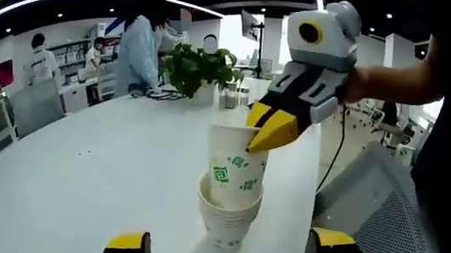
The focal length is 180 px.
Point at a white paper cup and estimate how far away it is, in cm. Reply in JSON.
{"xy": [227, 219], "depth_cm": 18.3}
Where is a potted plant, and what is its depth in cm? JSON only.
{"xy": [193, 73], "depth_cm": 72.3}
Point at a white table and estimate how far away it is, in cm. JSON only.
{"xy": [79, 174], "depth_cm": 34.0}
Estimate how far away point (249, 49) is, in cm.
509.6
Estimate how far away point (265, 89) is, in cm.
136.2
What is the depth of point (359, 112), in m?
3.593
